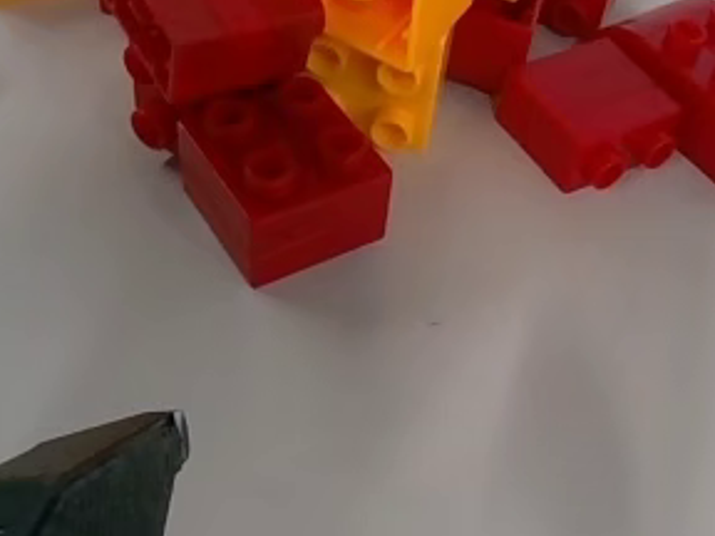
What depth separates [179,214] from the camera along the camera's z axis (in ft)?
0.650

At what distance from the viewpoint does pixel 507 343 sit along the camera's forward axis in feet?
0.604

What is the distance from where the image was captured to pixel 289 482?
0.163 meters

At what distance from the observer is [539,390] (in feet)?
0.584

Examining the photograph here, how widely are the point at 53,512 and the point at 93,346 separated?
0.107 meters

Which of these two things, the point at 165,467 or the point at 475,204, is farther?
the point at 475,204

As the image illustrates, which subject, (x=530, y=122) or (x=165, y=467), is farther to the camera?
(x=530, y=122)

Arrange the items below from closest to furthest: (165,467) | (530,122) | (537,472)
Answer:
1. (165,467)
2. (537,472)
3. (530,122)

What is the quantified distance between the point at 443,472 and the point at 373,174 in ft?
0.187

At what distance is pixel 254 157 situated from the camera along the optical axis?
181mm

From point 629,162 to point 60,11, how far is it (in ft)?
0.440

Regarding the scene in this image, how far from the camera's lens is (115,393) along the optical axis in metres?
0.171

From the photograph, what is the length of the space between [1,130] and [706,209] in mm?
149

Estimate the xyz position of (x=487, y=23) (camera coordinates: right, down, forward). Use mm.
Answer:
(29, -54, 221)

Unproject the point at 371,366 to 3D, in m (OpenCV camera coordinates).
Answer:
(0.003, 0.018, 0.179)

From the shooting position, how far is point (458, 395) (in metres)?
0.176

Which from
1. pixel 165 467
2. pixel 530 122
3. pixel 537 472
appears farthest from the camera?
pixel 530 122

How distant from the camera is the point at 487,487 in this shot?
0.164m

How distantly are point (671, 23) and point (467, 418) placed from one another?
0.111 metres

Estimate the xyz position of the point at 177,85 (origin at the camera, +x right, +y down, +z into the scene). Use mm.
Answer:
(-30, -31, 177)

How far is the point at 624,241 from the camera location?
0.669ft

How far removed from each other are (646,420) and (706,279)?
0.040 meters
